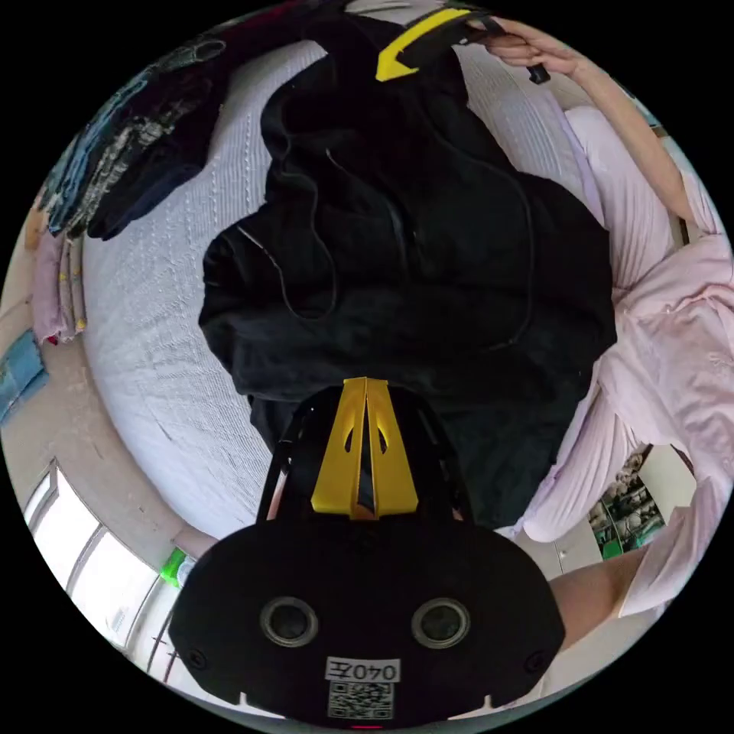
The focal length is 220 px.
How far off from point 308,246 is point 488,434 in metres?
0.368

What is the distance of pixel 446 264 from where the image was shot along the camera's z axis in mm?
220

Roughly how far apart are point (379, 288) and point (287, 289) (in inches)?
4.83

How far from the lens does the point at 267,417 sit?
353 mm

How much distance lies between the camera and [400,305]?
0.786 feet

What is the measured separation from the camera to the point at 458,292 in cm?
22.5

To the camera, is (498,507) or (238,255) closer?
(238,255)

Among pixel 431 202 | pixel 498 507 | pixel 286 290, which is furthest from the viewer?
pixel 498 507

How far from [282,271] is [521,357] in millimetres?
332

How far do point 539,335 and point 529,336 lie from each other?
1.5 centimetres

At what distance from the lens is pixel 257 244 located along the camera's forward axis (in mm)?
230

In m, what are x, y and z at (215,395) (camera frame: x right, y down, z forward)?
(-0.354, 0.050, 0.411)

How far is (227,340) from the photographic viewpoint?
10.78 inches

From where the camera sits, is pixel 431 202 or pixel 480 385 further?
pixel 480 385

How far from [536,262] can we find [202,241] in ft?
1.724

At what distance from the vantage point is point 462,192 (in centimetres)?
17.3

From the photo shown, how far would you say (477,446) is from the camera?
12.20 inches

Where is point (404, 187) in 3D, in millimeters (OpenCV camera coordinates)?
(35, -201, 180)

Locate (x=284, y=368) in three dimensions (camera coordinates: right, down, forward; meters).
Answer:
(-0.121, -0.008, 0.284)

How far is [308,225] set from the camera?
0.722ft

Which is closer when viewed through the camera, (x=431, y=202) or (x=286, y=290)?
(x=431, y=202)

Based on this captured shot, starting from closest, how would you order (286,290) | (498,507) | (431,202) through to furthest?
(431,202)
(286,290)
(498,507)

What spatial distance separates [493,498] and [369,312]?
1.457 feet
